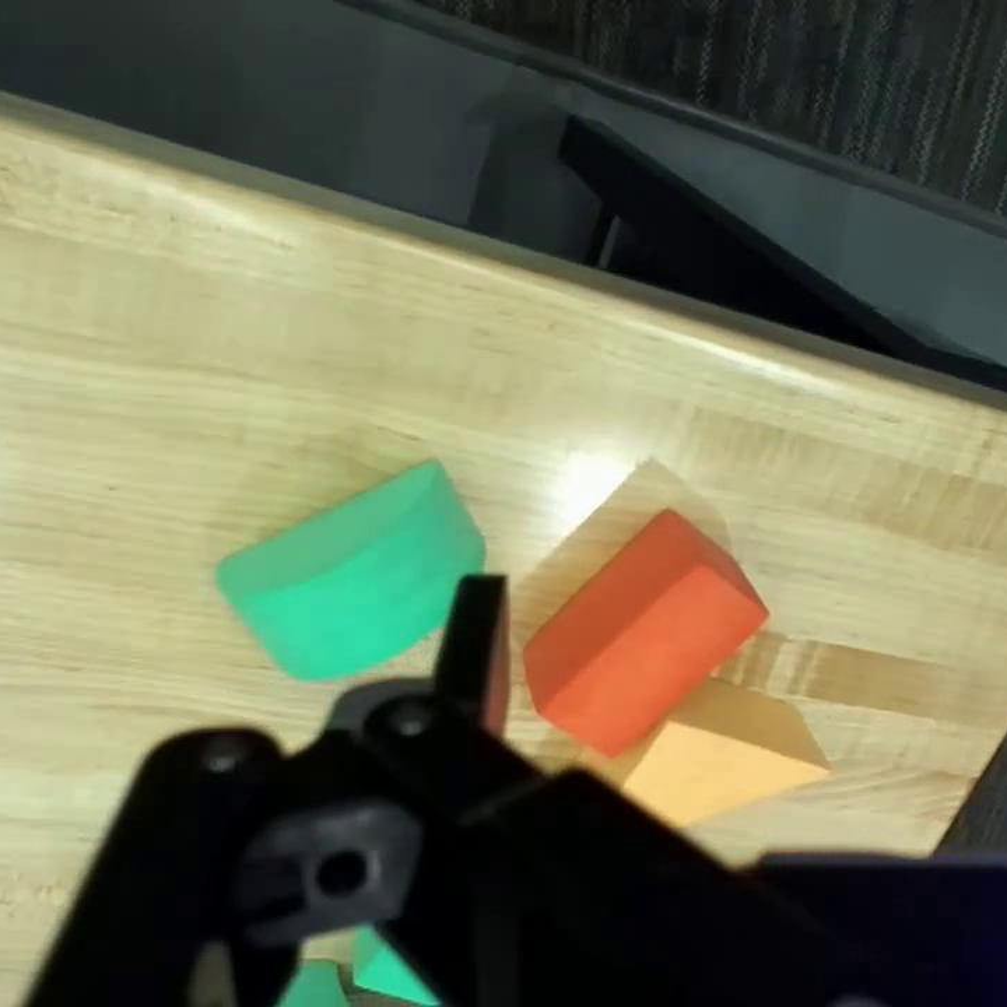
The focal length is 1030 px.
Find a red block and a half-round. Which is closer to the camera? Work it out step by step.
Red block: at (646, 632), depth ≈ 33.4 cm
Half-round: at (351, 574), depth ≈ 30.2 cm
Depths: 30.2 < 33.4
Closer: half-round
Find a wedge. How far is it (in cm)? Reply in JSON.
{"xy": [720, 762], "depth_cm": 36.1}
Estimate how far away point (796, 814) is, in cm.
43.6
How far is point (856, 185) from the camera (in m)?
1.339
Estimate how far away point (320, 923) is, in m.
0.114
